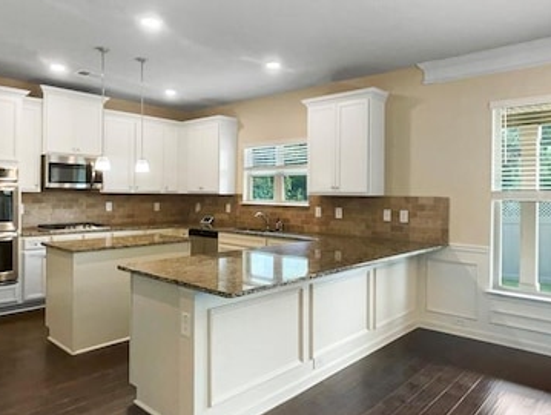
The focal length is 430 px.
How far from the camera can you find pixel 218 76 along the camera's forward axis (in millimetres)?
4826

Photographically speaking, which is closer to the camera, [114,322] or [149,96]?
[114,322]

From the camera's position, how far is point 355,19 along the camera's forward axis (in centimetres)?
330

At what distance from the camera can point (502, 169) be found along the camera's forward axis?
4.15m

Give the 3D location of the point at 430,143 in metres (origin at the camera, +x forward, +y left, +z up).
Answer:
(4.51, -1.58, 0.66)

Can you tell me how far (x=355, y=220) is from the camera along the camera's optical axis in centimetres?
506

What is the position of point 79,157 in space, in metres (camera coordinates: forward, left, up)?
(5.18, 2.47, 0.62)

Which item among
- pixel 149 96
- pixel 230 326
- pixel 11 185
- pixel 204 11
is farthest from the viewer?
pixel 149 96

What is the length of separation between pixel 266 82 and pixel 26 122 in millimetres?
2843

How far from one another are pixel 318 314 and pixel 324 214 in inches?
90.9

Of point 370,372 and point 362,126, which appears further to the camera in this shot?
point 362,126

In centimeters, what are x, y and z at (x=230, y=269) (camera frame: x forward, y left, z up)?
(268, 29, -39)

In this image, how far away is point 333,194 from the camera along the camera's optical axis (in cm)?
487

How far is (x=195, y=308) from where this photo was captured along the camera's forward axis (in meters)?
2.30

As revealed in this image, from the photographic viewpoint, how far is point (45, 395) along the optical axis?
275 cm

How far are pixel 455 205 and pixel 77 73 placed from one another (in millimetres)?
4272

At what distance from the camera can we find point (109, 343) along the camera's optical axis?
146 inches

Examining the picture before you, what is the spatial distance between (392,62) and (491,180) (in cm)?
151

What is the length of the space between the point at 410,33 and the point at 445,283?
2.43m

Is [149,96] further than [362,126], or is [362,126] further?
[149,96]

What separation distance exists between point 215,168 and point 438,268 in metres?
3.22

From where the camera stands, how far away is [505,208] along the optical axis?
417cm

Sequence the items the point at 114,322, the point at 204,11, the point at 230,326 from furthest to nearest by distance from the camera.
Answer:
the point at 114,322
the point at 204,11
the point at 230,326
